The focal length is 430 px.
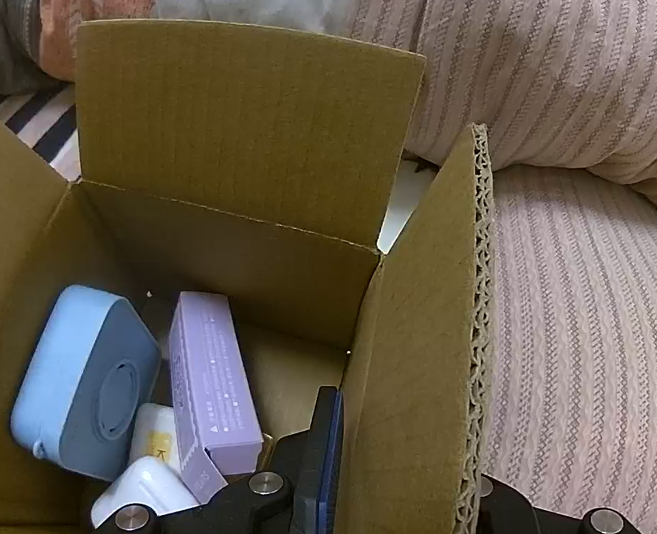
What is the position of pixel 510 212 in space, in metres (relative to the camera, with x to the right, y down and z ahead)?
(0.117, -0.037, 0.263)

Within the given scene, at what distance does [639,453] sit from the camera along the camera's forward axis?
0.464ft

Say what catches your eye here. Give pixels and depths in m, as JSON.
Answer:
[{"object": "light-blue case", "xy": [80, 382], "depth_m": 0.148}, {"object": "small white case", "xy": [145, 491], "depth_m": 0.164}, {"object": "purple carton", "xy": [212, 375], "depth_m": 0.188}, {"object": "bed", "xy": [644, 375], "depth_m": 0.159}, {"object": "rolled duvet", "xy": [503, 44], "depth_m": 0.195}]

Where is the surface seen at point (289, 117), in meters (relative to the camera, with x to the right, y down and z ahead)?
(-0.013, -0.049, 0.135)

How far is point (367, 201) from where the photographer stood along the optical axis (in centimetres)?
14.8

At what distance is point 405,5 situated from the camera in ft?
0.676

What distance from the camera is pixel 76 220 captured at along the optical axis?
0.561 ft

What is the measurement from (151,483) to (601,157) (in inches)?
11.84

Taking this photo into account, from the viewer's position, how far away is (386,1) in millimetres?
204

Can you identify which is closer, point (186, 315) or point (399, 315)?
point (399, 315)

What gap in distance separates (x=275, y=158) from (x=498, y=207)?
7.19 inches

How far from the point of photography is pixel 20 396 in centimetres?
13.8

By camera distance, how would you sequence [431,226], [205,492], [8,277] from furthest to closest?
[205,492] → [8,277] → [431,226]

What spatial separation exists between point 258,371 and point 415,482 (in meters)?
0.173

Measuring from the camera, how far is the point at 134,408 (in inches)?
7.66

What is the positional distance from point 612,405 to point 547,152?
15.7 cm

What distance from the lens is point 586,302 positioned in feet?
0.638

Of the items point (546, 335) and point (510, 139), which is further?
point (510, 139)
